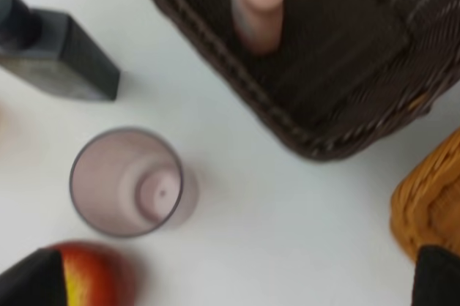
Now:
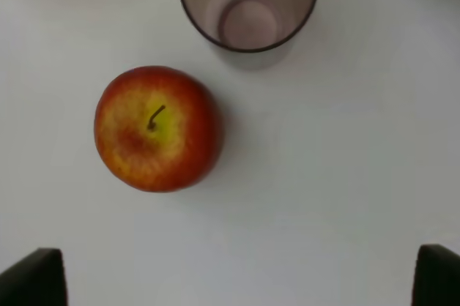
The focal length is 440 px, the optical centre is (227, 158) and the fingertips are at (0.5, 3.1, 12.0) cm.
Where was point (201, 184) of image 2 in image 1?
out of view
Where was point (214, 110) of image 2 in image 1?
[121, 278]
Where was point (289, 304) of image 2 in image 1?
out of view
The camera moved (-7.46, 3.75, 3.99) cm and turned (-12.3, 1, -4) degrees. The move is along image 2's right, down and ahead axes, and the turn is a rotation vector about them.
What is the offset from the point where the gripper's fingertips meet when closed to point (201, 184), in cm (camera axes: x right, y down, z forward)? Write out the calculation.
Same point in image 1: out of view, so can't triangulate
Estimated depth: about 32.9 cm
Right of the camera = (x - centre x) * depth / focal length = (201 - 227) * 32.9 / 440 = -1.9 cm
Down from the camera = (y - centre y) * depth / focal length = (184 - 158) * 32.9 / 440 = 1.9 cm
From the fingertips = (right, down, depth) - fingertips = (-1.9, 1.9, 32.9) - (0.5, 3.1, 12.0) = (-2.4, -1.2, 20.9) cm
Would the fingertips close on that exact spot? no
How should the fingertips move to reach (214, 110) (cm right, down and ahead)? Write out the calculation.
Same point in image 1: (121, 278)
Lens distortion: small
With the camera's turn undone = (121, 278) rotated by (12.3, -1, 4) degrees = (112, 173)
Disparity in x = 112 - 214 = -102 px
Pixels from centre = 112 - 227 = -115 px
Depth = (focal length * move right - pixels from centre * move ahead) / disparity = (440 * (-7.46) - (-115) * 3.99) / (-102) = (-3282.4 - (-458.85)) / (-102) = -2823.55 / (-102) = 27.7 cm
Right of the camera = (x - centre x) * depth / focal length = (214 - 227) * 27.7 / 440 = -0.8 cm
Down from the camera = (y - centre y) * depth / focal length = (110 - 158) * 27.7 / 440 = -3.0 cm
From the fingertips = (right, down, depth) - fingertips = (-0.8, -3.0, 27.7) - (0.5, 3.1, 12.0) = (-1.3, -6.1, 15.7) cm
Would the fingertips close on that exact spot? no
